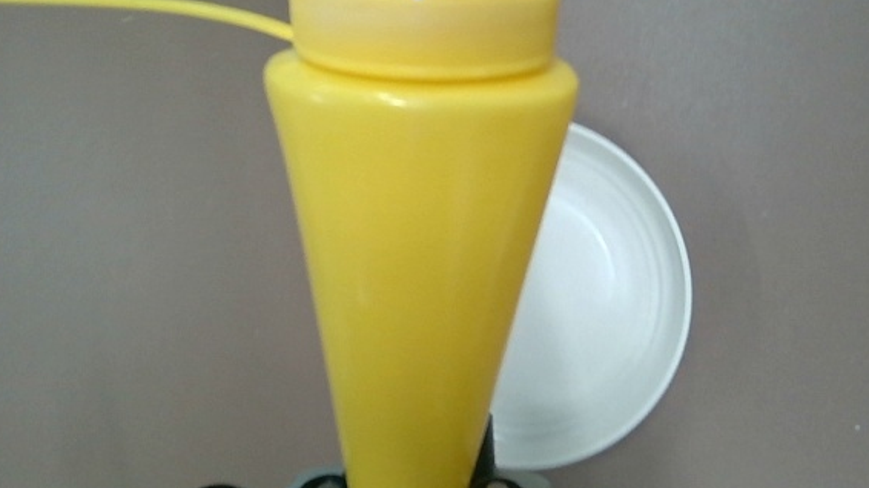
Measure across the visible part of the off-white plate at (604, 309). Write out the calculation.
True size ≈ 16.5 cm
Opposite edges: (562, 464), (644, 173)
Size in the image = √((644 - 562)² + (464 - 173)²) = 302 px
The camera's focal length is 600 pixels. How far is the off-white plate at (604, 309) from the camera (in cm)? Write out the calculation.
Distance = focal length × true size / size in the image = 600 × 16.5 / 302 = 32.8 cm
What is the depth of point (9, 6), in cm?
46.3
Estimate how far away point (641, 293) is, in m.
0.331
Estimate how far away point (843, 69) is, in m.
0.317
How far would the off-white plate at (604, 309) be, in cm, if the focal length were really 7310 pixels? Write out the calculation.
Distance = focal length × true size / size in the image = 7310 × 16.5 / 302 = 399.4 cm
